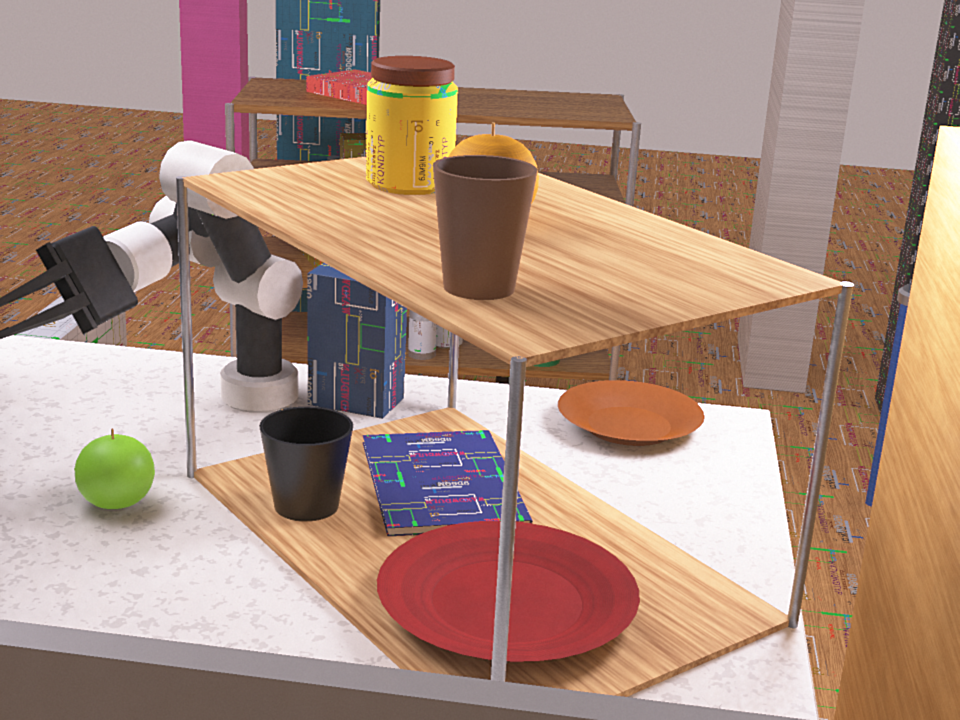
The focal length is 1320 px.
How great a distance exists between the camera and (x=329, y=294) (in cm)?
138.1

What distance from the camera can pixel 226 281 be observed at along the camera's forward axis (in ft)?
4.530

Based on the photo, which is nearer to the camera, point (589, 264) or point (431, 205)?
point (589, 264)

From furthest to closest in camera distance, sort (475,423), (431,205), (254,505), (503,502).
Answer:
(475,423), (254,505), (431,205), (503,502)

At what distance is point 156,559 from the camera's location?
44.25 inches

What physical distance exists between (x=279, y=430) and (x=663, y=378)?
216.6 centimetres

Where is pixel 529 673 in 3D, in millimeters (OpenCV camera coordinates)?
(37, 234, 987)

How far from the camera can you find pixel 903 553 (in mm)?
1337

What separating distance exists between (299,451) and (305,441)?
0.258 ft

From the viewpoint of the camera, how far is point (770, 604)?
3.587ft

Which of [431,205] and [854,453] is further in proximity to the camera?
[854,453]

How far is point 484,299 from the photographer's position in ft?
2.938

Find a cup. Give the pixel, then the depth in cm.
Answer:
(482, 222), 86.8 cm

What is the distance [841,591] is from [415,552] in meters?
1.470

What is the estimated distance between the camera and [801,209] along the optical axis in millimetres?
3065

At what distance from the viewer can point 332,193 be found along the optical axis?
113.5 cm

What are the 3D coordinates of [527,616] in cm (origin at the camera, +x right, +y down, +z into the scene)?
(3.8, 20.4, 105.1)

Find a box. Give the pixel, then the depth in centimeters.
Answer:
(353, 345), 139.3 centimeters

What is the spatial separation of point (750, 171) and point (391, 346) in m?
4.247
